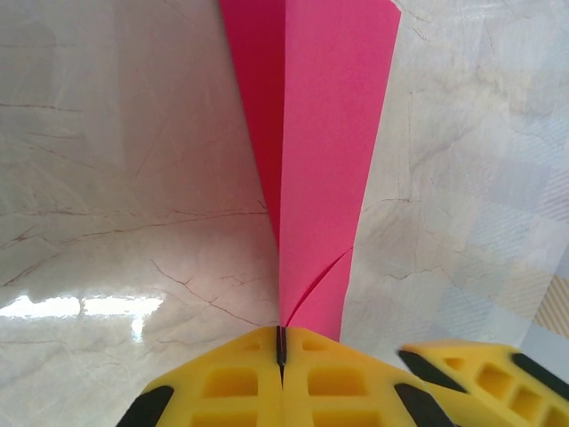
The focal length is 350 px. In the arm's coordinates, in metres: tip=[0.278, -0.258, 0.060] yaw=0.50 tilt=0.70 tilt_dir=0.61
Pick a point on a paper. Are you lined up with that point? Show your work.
Paper: pixel (332, 44)
Going straight down, the gripper lands at: (203, 280)
Offset right in the picture ≈ 0.057 m
Offset up in the picture ≈ 0.077 m
Picture right, in the arm's axes = (cos(yaw), sin(yaw)) = (cos(0.50), sin(0.50)) = (0.878, 0.479)
Picture up, in the arm's axes = (-sin(yaw), cos(yaw)) = (-0.479, 0.878)
Move = offset right × picture right + offset up × picture up = 0.057 × (0.878, 0.479) + 0.077 × (-0.479, 0.878) = (0.013, 0.095) m
Goal = tip + move = (0.278, -0.258) + (0.013, 0.095) = (0.291, -0.163) m
Length of the move = √(0.013² + 0.095²) = 0.096 m
Lined up (within 0.02 m)? 0.096 ≥ 0.02, so no
